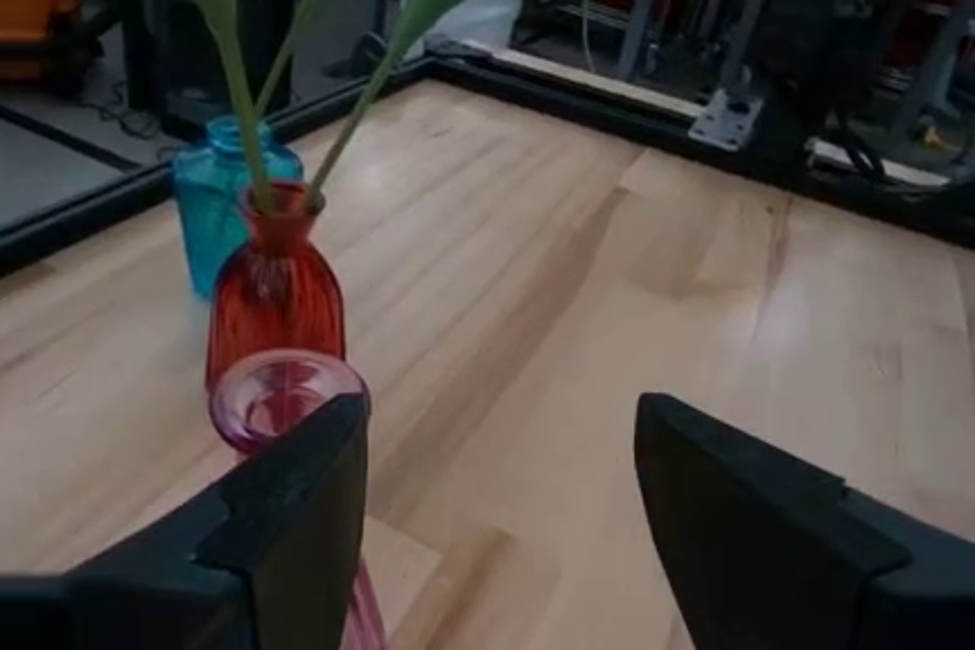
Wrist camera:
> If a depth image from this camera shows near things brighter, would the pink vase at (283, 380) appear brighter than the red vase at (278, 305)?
yes
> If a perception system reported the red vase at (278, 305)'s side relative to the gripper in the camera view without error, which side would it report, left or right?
left
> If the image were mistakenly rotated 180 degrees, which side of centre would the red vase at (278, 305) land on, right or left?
right
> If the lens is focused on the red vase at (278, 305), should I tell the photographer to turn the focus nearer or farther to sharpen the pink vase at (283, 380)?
nearer
